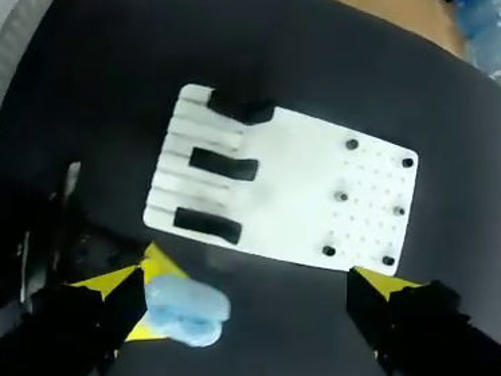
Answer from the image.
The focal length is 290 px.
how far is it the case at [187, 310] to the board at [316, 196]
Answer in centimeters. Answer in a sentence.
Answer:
Measured in 3D, the distance from the case at [187, 310] to the board at [316, 196] is 19.7 centimetres.
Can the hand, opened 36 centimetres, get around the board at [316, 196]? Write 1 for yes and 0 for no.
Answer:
1
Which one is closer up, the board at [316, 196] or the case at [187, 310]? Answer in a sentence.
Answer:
For the board at [316, 196] versus the case at [187, 310], closer to the camera is the case.
